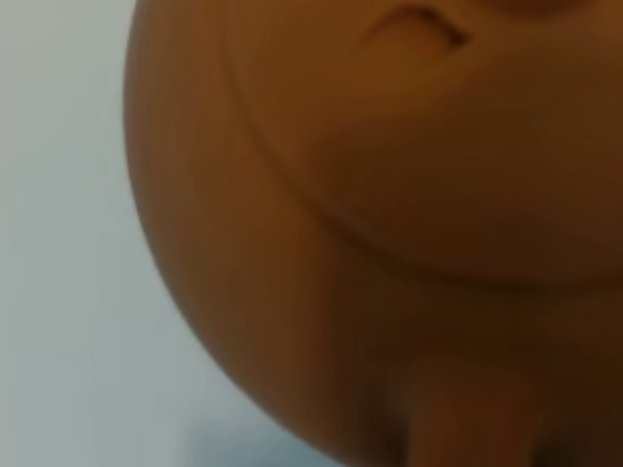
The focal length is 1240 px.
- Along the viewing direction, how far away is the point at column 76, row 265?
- roughly 391 mm
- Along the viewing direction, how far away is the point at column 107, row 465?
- roughly 378 mm
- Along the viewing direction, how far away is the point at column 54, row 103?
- roughly 402 mm
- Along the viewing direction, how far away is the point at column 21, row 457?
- roughly 401 mm
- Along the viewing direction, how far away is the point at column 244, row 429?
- roughly 348 mm
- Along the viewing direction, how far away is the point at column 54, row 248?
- roughly 398 mm
